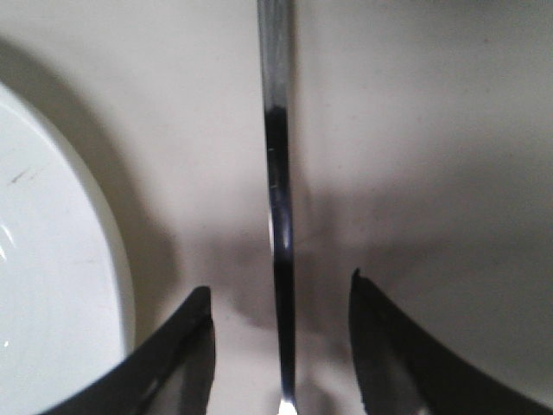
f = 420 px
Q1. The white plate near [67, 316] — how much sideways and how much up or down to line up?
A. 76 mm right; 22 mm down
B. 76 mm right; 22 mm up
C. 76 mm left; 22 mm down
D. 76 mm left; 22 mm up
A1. C

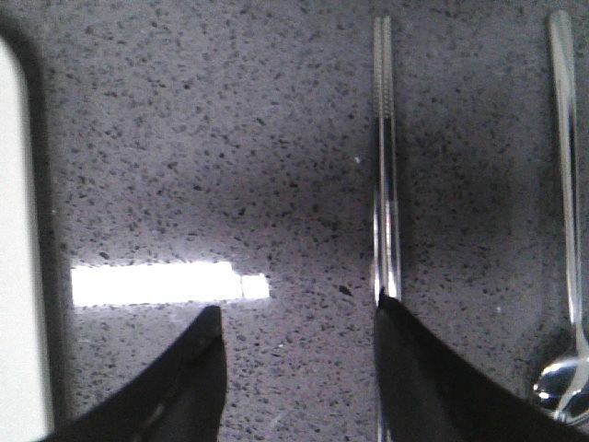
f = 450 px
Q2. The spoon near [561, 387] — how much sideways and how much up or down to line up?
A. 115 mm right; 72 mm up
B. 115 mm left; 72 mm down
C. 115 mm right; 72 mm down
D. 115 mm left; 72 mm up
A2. C

